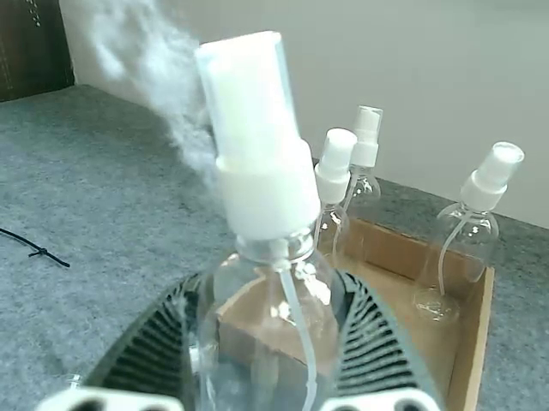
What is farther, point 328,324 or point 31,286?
point 31,286

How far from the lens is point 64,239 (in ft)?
1.15

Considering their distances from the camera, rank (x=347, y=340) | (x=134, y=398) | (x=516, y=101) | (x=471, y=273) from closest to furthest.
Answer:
(x=134, y=398) < (x=347, y=340) < (x=471, y=273) < (x=516, y=101)

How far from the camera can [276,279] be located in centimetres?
9.8

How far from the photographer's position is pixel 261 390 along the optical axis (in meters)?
0.10

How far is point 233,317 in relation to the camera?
100mm

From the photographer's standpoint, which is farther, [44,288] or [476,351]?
[44,288]

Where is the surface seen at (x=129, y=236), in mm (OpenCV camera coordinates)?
(-144, 29, 360)

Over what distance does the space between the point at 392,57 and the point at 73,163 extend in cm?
39.1

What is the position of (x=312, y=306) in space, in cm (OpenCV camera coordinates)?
(0.7, 2.6, 10.1)

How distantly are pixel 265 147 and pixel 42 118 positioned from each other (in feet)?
2.01

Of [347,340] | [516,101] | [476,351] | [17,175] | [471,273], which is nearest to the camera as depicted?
[347,340]

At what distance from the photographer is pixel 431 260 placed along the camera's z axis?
12.02 inches

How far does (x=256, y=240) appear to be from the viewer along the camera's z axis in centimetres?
9.3

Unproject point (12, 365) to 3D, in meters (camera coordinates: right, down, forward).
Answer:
(-0.174, 0.102, 0.246)

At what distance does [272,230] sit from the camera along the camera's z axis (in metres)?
0.09

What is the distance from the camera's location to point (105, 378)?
0.251ft

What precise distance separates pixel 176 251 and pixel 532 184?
37.0 centimetres

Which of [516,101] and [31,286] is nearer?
[31,286]

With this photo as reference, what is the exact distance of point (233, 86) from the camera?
0.08 m

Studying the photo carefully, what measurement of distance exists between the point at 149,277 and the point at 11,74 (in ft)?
1.67

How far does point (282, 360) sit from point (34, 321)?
0.827 feet
